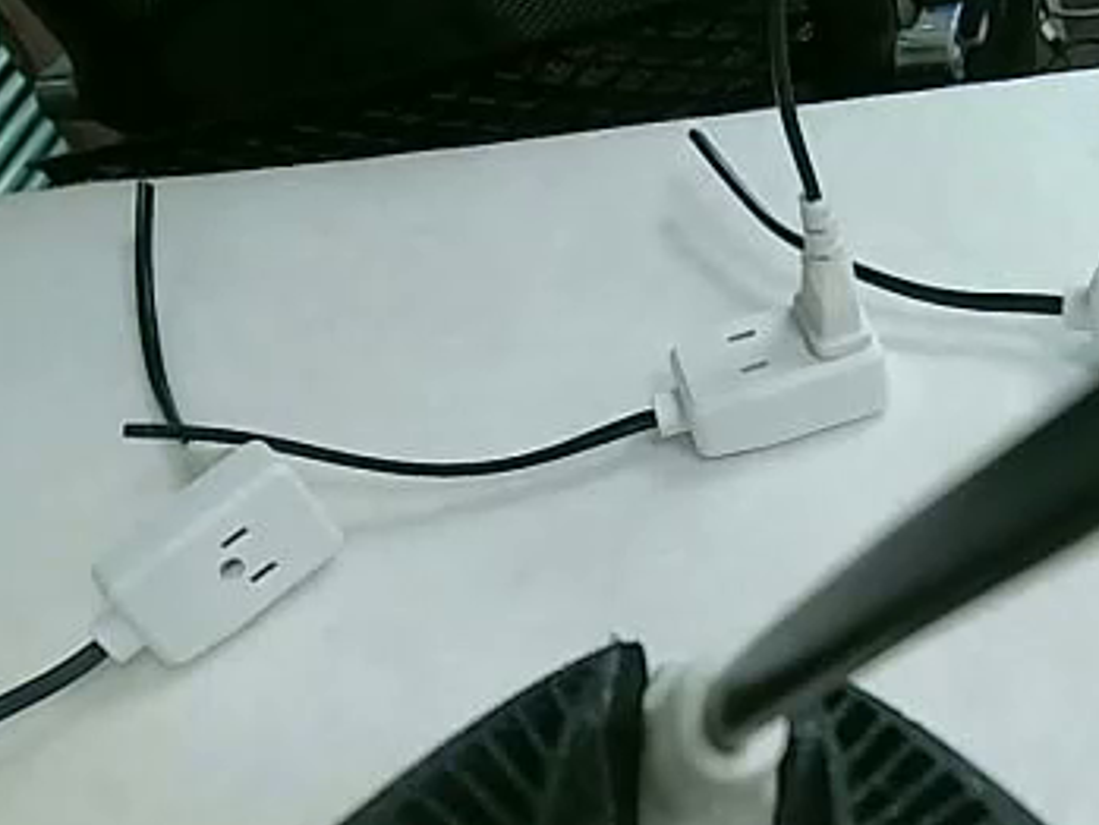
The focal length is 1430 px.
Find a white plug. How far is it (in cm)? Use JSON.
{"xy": [694, 817], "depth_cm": 12.1}
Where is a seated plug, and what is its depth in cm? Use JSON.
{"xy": [826, 307], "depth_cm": 30.9}
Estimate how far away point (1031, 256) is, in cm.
35.1
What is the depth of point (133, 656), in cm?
33.2
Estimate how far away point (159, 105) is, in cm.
68.4
